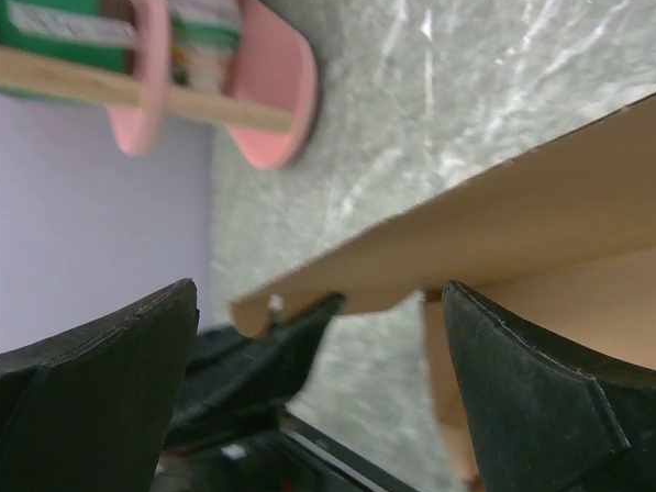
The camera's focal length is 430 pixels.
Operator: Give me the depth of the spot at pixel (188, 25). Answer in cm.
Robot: 57.3 cm
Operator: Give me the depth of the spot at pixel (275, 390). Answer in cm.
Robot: 27.3 cm
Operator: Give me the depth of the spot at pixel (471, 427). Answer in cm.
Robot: 12.0 cm
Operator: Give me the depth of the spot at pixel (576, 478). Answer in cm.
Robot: 7.0 cm
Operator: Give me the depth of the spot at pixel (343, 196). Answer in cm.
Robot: 47.6 cm
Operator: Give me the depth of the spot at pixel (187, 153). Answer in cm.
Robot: 79.3 cm
